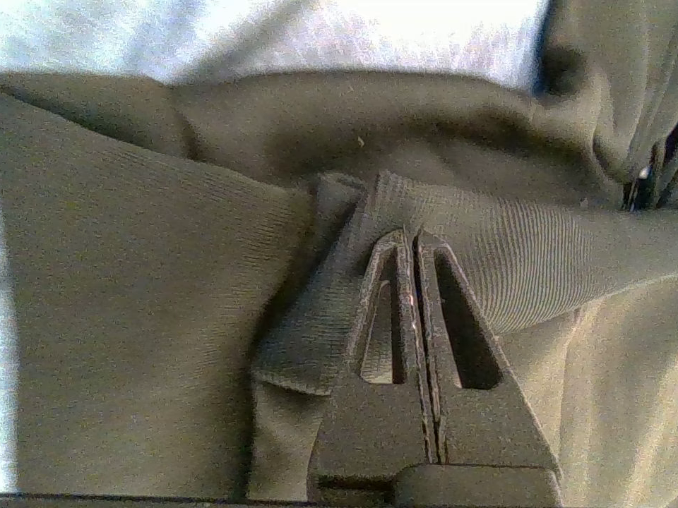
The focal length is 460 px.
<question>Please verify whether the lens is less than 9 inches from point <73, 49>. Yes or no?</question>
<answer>Yes.</answer>
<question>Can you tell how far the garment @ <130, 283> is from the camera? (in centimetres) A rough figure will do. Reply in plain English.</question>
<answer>Seen from the camera, the garment @ <130, 283> lies at a depth of 10 centimetres.</answer>
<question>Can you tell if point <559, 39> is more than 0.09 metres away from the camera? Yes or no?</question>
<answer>Yes.</answer>
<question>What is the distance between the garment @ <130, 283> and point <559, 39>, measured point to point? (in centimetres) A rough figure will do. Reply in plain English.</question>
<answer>The garment @ <130, 283> and point <559, 39> are 20 centimetres apart.</answer>
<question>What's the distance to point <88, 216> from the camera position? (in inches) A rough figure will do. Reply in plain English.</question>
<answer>From the lens, point <88, 216> is about 4 inches away.</answer>
